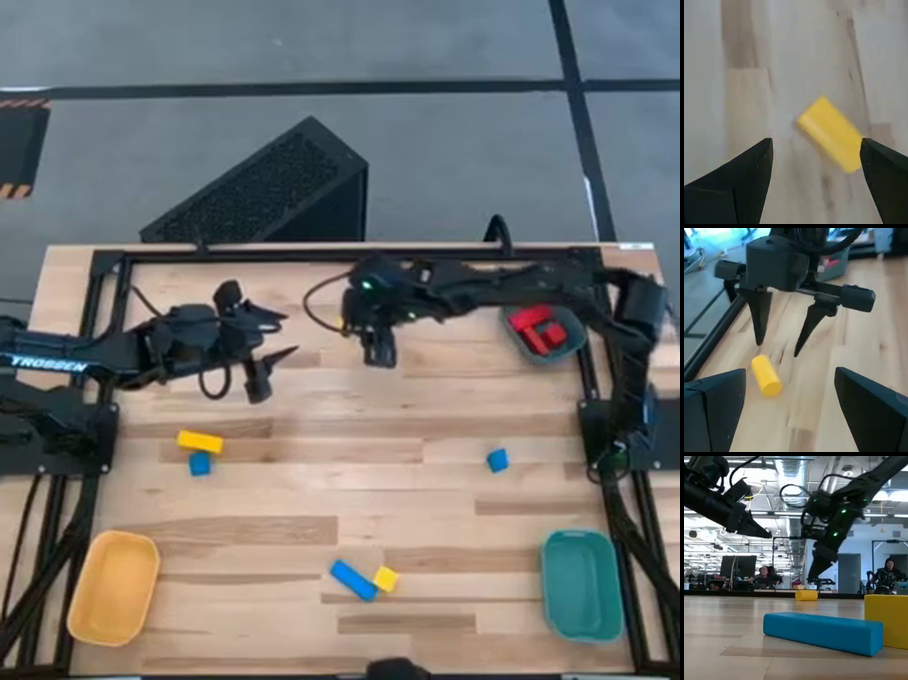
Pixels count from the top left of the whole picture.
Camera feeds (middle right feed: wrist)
Prompt: Need the yellow block near (766, 375)'s length. A rough figure will do. Reply in plain English.
Response: 69 millimeters end to end.

Prompt: Edge to edge, how wide is the yellow block near (766, 375)? A rough figure will do. Reply in plain English.
Response: Close to 32 millimeters.

Prompt: The yellow block near (766, 375) — depth? A rough figure will do. Reply in plain English.
Response: The yellow block near (766, 375) sits about 290 millimeters away.

